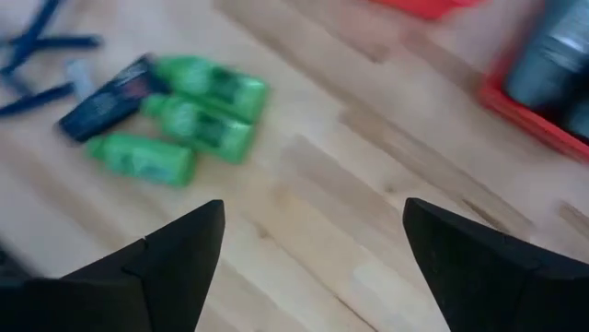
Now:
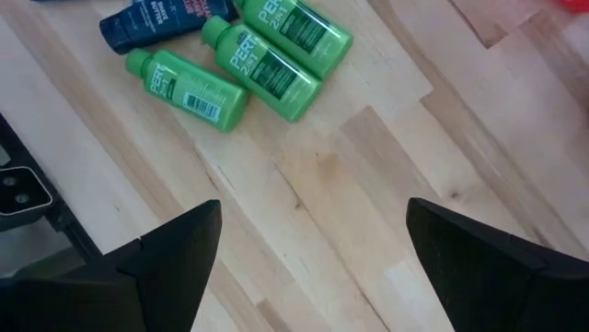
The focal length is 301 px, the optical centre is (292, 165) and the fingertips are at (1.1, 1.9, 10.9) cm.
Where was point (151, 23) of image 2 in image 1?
[98, 114]
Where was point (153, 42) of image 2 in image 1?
[103, 129]
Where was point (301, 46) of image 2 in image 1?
[224, 100]
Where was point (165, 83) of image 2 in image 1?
[120, 161]
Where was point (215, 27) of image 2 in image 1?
[154, 102]
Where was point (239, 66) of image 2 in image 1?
[182, 129]
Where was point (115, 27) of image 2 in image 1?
[69, 125]
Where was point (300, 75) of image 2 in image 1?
[231, 123]
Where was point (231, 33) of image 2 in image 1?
[167, 105]
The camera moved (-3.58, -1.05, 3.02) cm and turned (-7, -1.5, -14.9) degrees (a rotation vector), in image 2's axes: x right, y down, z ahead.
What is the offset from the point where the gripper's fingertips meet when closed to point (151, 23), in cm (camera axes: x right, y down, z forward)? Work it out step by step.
Same point in image 1: (98, 114)
Lens distortion: small
With the camera's turn undone = (98, 114) rotated by (7, 1.5, 14.9) degrees = (126, 28)
Disparity in x = 126 - 151 = -25 px
Pixels from centre = 126 - 292 = -166 px
Depth = (focal length × move right - pixels from centre × move ahead) / disparity = (301 × (-3.58) - (-166) × 3.02) / (-25) = (-1077.58 - (-501.32)) / (-25) = -576.26 / (-25) = 23.1 cm
Right of the camera = (x - centre x) × depth / focal length = (151 - 292) × 23.1 / 301 = -10.8 cm
Down from the camera = (y - centre y) × depth / focal length = (23 - 165) × 23.1 / 301 = -10.9 cm
Offset = (right, down, depth) - fingertips = (-10.8, -10.9, 23.1) - (1.1, 1.9, 10.9) = (-11.9, -12.8, 12.2) cm
Between the fingers? no
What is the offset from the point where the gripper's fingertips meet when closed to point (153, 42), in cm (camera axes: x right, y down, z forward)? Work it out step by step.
Same point in image 1: (103, 129)
Lens distortion: small
With the camera's turn undone = (103, 129) rotated by (7, 1.5, 14.9) degrees = (128, 44)
Disparity in x = 128 - 153 = -25 px
Pixels from centre = 128 - 292 = -164 px
Depth = (focal length × move right - pixels from centre × move ahead) / disparity = (301 × (-3.58) - (-164) × 3.02) / (-25) = (-1077.58 - (-495.28)) / (-25) = -582.3 / (-25) = 23.3 cm
Right of the camera ≈ -11.0 cm
Down from the camera ≈ -9.6 cm
Offset = (right, down, depth) - fingertips = (-11.0, -9.6, 23.3) - (1.1, 1.9, 10.9) = (-12.1, -11.5, 12.4) cm
Between the fingers? no
